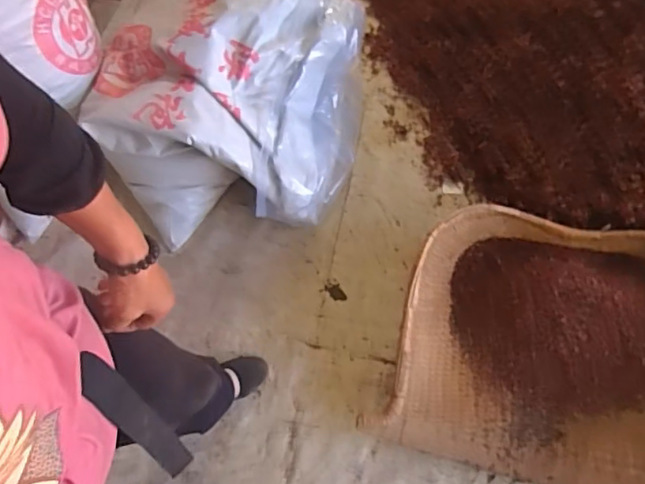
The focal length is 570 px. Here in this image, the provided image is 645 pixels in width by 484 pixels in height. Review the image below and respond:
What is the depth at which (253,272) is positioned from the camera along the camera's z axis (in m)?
1.499

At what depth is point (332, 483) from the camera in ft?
4.111

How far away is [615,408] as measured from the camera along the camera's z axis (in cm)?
124.8

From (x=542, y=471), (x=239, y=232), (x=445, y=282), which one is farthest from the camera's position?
(x=239, y=232)

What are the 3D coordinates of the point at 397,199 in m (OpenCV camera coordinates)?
(0.203, -0.119, 1.547)

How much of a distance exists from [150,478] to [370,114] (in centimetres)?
113.4

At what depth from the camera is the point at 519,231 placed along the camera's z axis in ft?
4.482

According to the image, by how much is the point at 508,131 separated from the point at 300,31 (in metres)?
0.612

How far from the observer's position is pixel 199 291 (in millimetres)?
1472

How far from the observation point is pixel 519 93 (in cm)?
151.3

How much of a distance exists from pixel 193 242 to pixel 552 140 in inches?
38.21

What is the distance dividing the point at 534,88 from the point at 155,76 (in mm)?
987

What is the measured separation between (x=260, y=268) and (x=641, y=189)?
3.053ft

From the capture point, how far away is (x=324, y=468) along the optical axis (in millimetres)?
1269

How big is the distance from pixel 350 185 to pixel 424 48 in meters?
0.514

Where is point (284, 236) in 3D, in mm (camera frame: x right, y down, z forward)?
(-103, -17, 1532)

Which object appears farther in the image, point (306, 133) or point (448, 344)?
point (306, 133)

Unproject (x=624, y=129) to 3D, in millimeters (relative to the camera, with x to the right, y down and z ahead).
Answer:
(704, -265, 1328)

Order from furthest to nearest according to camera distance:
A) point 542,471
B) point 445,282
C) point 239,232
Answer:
point 239,232 > point 445,282 > point 542,471

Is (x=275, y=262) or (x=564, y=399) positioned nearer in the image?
(x=564, y=399)

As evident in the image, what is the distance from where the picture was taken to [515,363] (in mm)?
1289

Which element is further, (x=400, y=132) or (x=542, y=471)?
(x=400, y=132)

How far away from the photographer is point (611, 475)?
1193mm
